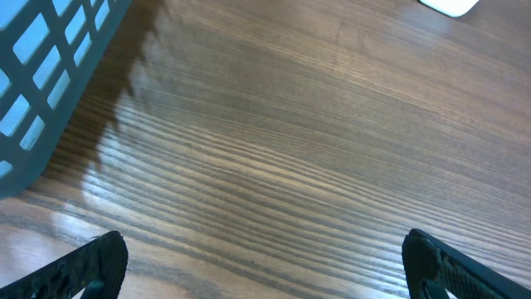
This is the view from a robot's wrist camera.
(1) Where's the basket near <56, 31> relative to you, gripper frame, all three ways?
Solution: left: 11.9 centimeters / up: 6.6 centimeters / forward: 9.5 centimeters
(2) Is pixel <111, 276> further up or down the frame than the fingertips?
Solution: down
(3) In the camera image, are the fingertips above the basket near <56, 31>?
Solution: no
